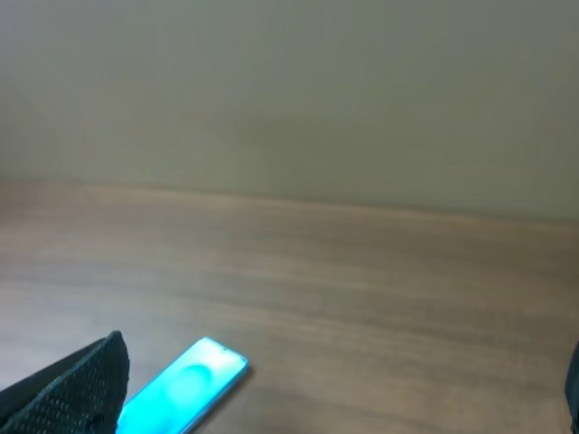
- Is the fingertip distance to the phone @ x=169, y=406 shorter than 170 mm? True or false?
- false
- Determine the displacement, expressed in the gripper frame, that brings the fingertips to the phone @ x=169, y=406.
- 156 mm left, 261 mm down, 210 mm forward
